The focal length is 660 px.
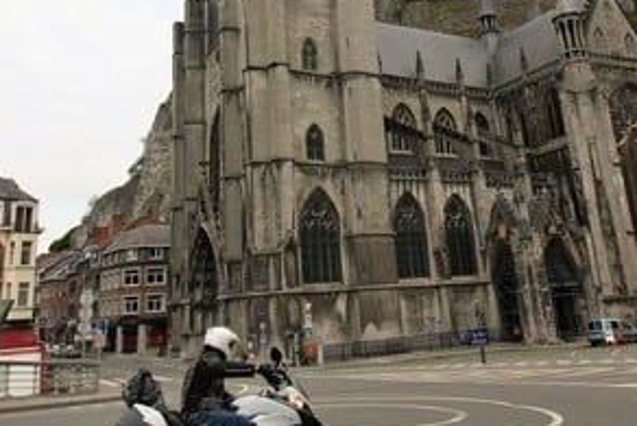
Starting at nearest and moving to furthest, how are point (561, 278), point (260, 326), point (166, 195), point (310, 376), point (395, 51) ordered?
1. point (310, 376)
2. point (260, 326)
3. point (561, 278)
4. point (395, 51)
5. point (166, 195)

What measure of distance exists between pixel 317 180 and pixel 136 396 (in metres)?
26.8

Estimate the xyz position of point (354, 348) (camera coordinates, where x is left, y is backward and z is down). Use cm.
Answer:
(-160, -3007, 579)

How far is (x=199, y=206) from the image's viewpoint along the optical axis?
35.9 metres

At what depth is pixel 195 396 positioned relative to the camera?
5.16 meters

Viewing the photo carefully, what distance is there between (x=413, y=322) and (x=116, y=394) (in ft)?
55.0

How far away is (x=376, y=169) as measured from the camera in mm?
32380

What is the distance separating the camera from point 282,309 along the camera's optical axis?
29.3 m

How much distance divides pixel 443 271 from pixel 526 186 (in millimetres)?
6028

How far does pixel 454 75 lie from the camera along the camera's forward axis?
138ft

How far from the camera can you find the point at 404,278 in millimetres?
32881

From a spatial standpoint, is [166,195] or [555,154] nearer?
[555,154]

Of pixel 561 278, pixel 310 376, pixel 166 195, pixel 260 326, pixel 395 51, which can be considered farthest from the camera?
pixel 166 195

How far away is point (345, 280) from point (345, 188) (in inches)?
171

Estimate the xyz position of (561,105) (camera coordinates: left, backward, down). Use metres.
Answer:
(-13.61, -36.07, -6.03)

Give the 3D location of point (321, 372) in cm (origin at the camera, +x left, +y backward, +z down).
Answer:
(-13, -2530, 572)

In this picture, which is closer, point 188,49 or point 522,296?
point 522,296

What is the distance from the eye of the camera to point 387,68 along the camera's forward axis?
39.4 metres

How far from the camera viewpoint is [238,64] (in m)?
33.7

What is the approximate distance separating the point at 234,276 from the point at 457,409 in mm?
20517

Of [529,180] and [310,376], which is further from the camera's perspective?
[529,180]

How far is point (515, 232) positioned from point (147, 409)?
3002 centimetres

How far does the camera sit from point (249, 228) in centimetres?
3040
